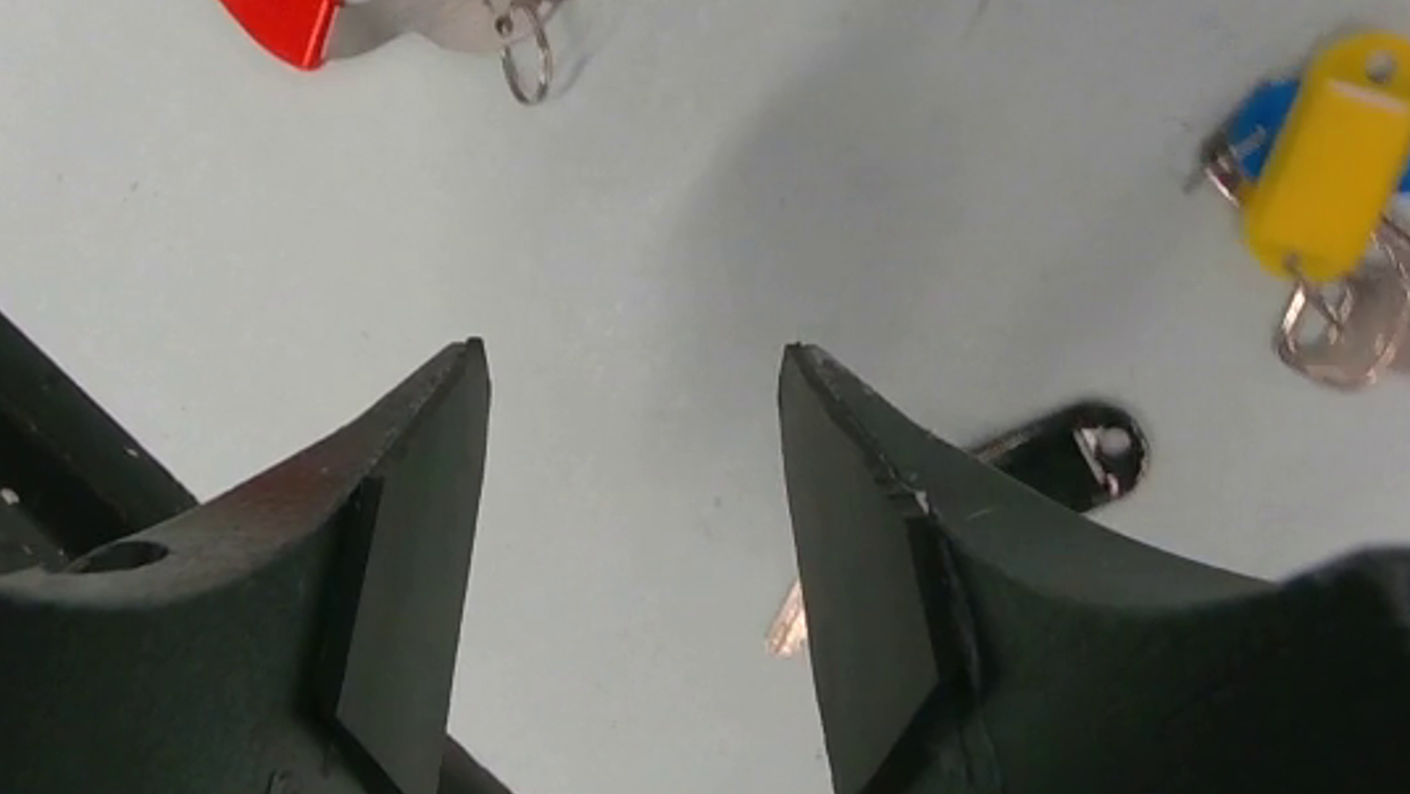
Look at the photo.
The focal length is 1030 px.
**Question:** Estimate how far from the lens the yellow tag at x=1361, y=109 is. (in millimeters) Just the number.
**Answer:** 188

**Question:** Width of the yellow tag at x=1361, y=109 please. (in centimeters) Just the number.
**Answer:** 2.2

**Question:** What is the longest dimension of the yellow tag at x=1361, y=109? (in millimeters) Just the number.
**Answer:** 48

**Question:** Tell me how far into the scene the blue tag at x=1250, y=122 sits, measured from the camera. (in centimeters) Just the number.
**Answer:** 19.8

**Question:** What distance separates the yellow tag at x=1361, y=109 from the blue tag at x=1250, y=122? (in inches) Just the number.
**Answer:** 0.7

